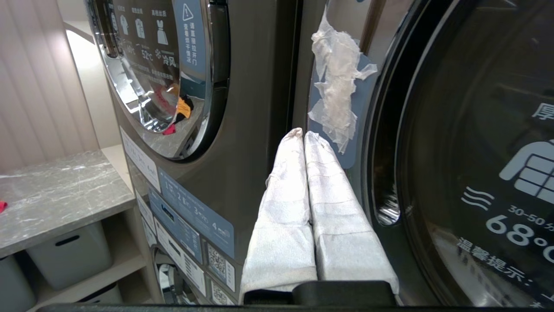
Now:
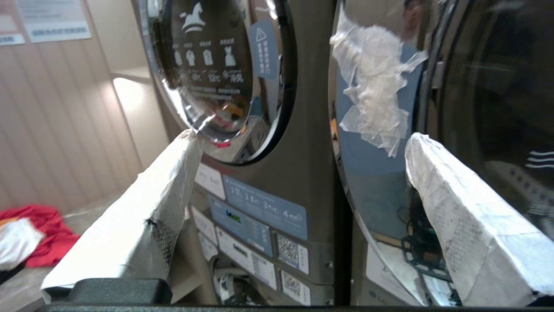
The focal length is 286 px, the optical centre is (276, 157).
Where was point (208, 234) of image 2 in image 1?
[149, 222]
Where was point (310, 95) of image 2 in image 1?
[243, 101]
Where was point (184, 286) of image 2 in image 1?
[127, 265]
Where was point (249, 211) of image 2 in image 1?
[181, 212]
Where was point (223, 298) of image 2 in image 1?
[162, 286]
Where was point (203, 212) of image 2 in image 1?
[143, 197]
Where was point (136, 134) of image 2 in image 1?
[91, 96]
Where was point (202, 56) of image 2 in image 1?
[135, 25]
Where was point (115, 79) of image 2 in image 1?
[66, 30]
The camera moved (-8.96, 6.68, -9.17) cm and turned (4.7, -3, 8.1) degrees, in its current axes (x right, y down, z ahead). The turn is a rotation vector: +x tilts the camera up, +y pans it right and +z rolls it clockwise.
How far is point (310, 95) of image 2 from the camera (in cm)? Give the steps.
Match in image 1: (243, 101)
Lens distortion: small
With the camera's turn undone = (243, 101) rotated by (-4.7, 3, -8.1) degrees = (253, 129)
Shift in x = 253 − 310 = -57 px
Pixels from centre = 253 − 276 = -23 px
Depth = (focal length × move right − pixels from centre × move ahead) / shift = (286 × (-8.96) − (-23) × (-9.17)) / (-57) = (-2562.56 − 210.91) / (-57) = -2773.47 / (-57) = 48.7 cm
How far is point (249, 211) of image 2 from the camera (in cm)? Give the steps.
Match in image 1: (181, 212)
Lens distortion: small
With the camera's turn undone = (181, 212) rotated by (-4.7, 3, -8.1) degrees = (206, 248)
Shift in x = 206 − 249 = -43 px
Pixels from centre = 206 − 276 = -70 px
Depth = (focal length × move right − pixels from centre × move ahead) / shift = (286 × (-8.96) − (-70) × (-9.17)) / (-43) = (-2562.56 − 641.9) / (-43) = -3204.46 / (-43) = 74.5 cm
